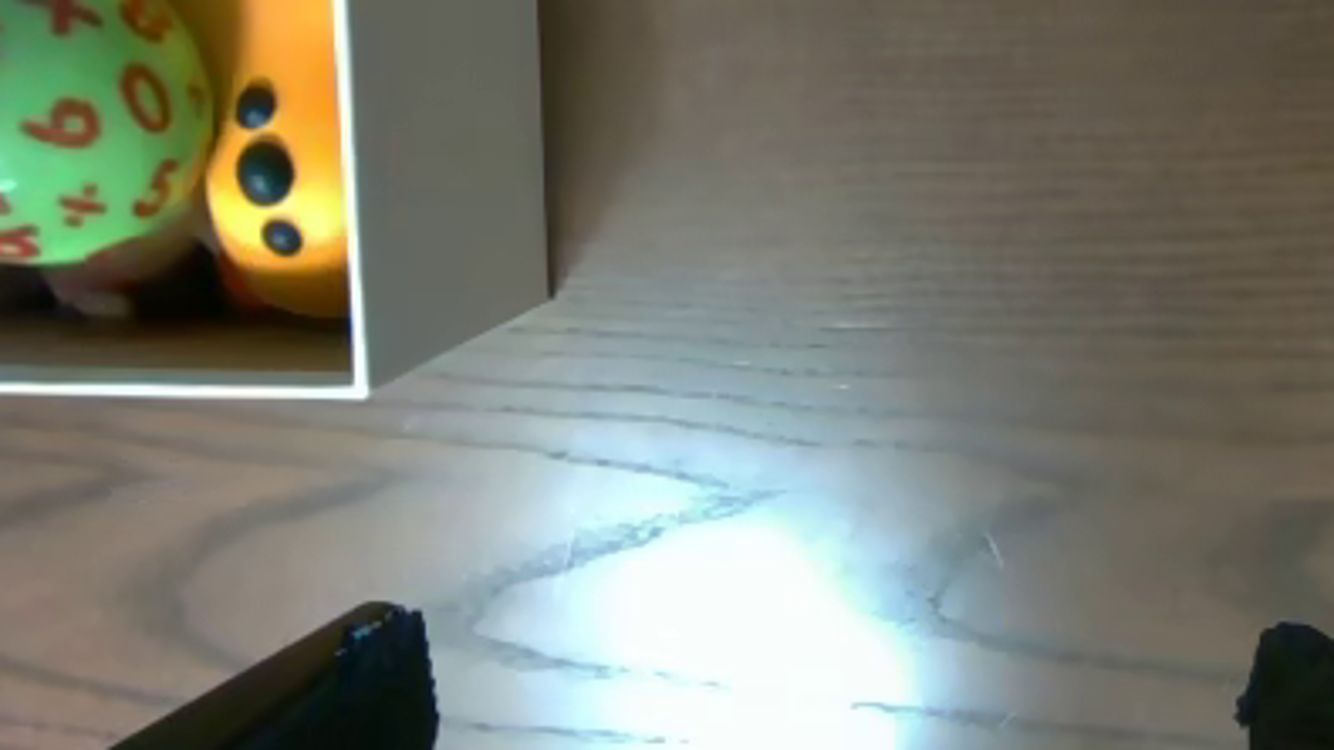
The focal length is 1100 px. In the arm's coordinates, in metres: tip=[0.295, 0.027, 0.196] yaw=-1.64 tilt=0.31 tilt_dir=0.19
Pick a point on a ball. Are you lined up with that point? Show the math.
Ball: pixel (15, 86)
Spot straight below the gripper: (895, 327)
Offset right in the picture ~ -0.157 m
Offset up in the picture ~ 0.058 m
Picture right, in the arm's axes = (cos(yaw), sin(yaw)) = (cos(-1.64), sin(-1.64)) = (-0.069, -0.998)
Picture up, in the arm's axes = (-sin(yaw), cos(yaw)) = (0.998, -0.069)
Move = offset right * picture right + offset up * picture up = -0.157 * (-0.069, -0.998) + 0.058 * (0.998, -0.069) = (0.069, 0.153) m
Target = tip + move = (0.295, 0.027) + (0.069, 0.153) = (0.364, 0.180) m
Length of the move = sqrt(0.069**2 + 0.153**2) = 0.168 m
Lined up (within 0.02 m)? 0.168 >= 0.02, so no
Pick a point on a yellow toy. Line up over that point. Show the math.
Yellow toy: pixel (251, 35)
Spot straight below the gripper: (895, 327)
Offset right in the picture ~ -0.141 m
Offset up in the picture ~ 0.072 m
Picture right, in the arm's axes = (cos(yaw), sin(yaw)) = (cos(-1.64), sin(-1.64)) = (-0.069, -0.998)
Picture up, in the arm's axes = (-sin(yaw), cos(yaw)) = (0.998, -0.069)
Move = offset right * picture right + offset up * picture up = -0.141 * (-0.069, -0.998) + 0.072 * (0.998, -0.069) = (0.082, 0.136) m
Target = tip + move = (0.295, 0.027) + (0.082, 0.136) = (0.377, 0.163) m
Length of the move = sqrt(0.082**2 + 0.136**2) = 0.159 m
Lined up before moving (within 0.02 m)? 0.159 >= 0.02, so no
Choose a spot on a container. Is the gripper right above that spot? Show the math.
Container: pixel (440, 5)
Spot straight below the gripper: (895, 327)
Offset right in the picture ~ -0.098 m
Offset up in the picture ~ 0.078 m
Picture right, in the arm's axes = (cos(yaw), sin(yaw)) = (cos(-1.64), sin(-1.64)) = (-0.069, -0.998)
Picture up, in the arm's axes = (-sin(yaw), cos(yaw)) = (0.998, -0.069)
Move = offset right * picture right + offset up * picture up = -0.098 * (-0.069, -0.998) + 0.078 * (0.998, -0.069) = (0.085, 0.092) m
Target = tip + move = (0.295, 0.027) + (0.085, 0.092) = (0.380, 0.119) m
Length of the move = sqrt(0.085**2 + 0.092**2) = 0.125 m
Lined up (within 0.02 m)? 0.125 >= 0.02, so no
